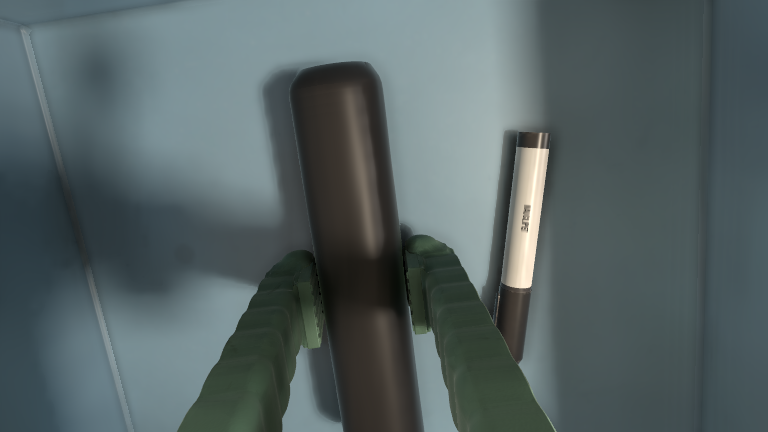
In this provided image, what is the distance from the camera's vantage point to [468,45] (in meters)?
0.237

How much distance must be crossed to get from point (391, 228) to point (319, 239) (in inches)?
1.38

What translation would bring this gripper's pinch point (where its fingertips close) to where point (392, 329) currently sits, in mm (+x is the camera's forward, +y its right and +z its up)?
(-16, 15, -21)

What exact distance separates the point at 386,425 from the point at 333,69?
0.175m

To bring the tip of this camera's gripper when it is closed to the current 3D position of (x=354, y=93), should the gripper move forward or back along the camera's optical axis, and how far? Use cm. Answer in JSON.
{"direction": "back", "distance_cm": 4.0}

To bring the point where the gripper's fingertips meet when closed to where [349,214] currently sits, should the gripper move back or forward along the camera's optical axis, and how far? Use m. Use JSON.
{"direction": "back", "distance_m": 0.031}

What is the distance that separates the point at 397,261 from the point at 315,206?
4.8 centimetres

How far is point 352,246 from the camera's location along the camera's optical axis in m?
0.203

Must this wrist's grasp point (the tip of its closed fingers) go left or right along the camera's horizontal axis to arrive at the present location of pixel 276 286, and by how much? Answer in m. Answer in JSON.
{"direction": "left", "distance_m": 0.038}

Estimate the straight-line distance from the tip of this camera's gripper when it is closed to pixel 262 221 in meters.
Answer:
0.078

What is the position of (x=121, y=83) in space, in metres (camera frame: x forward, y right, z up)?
(0.253, -0.152, 0.077)

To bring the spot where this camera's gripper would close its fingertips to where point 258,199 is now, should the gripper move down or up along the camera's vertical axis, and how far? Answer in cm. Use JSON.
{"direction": "up", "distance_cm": 4.5}

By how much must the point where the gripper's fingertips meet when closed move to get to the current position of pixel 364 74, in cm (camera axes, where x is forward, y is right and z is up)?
(-3.6, 0.2, 9.8)

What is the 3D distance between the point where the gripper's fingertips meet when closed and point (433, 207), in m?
0.062

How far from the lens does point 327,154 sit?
19.6 centimetres

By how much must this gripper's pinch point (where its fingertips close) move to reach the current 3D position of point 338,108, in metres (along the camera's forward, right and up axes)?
(-0.040, -0.009, 0.082)

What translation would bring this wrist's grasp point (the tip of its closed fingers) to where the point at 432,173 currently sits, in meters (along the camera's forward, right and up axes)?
(0.022, 0.039, 0.060)

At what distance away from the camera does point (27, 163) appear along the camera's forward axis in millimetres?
244

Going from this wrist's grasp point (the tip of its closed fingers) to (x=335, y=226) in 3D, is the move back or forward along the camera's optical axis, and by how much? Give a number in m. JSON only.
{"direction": "back", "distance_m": 0.028}

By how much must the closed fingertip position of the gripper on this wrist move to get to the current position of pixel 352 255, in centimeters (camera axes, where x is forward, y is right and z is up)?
(-2.6, -0.4, 1.7)
